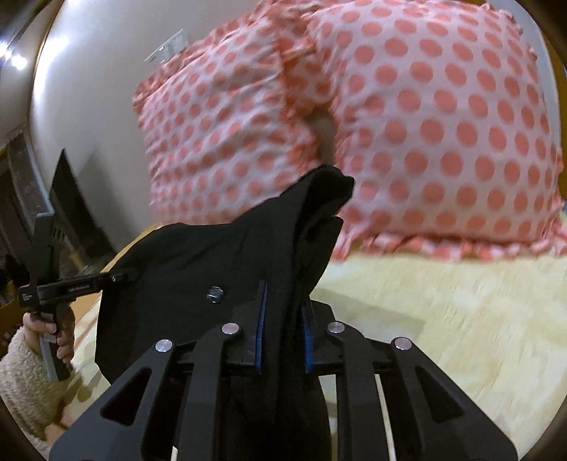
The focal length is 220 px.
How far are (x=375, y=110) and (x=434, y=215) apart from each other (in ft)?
0.47

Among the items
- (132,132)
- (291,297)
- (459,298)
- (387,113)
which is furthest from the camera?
(132,132)

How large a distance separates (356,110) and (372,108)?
25 millimetres

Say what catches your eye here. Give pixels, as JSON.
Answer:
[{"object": "pants", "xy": [198, 262]}, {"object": "metal button", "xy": [214, 294]}]

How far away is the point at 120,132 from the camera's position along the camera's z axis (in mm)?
567

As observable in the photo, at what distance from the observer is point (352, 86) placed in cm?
22.2

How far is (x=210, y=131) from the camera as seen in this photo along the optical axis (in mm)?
343

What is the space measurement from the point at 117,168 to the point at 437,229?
1.02 m

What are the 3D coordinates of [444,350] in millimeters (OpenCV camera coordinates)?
(147, 109, 134)

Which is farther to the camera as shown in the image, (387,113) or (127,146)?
(127,146)

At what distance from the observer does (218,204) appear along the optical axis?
1.243 ft

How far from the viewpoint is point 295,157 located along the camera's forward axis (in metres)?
0.33

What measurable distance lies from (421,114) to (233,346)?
0.859 feet

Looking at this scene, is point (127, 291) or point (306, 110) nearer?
point (127, 291)

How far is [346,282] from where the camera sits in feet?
0.82

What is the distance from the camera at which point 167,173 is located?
1.368 feet

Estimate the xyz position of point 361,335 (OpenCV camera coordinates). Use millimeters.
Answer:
(30, 40, 72)

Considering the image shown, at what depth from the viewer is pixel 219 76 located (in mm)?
299
